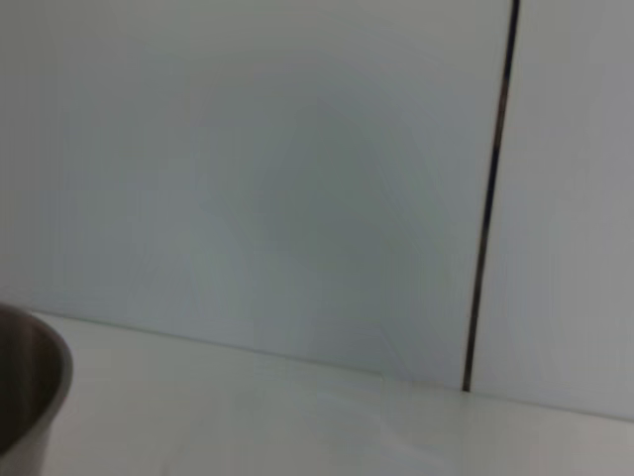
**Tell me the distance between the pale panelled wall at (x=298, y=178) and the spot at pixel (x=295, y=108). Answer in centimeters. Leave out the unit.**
4.7

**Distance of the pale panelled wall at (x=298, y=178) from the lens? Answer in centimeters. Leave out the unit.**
40.8

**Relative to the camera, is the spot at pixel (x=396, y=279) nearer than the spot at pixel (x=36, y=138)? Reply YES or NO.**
YES

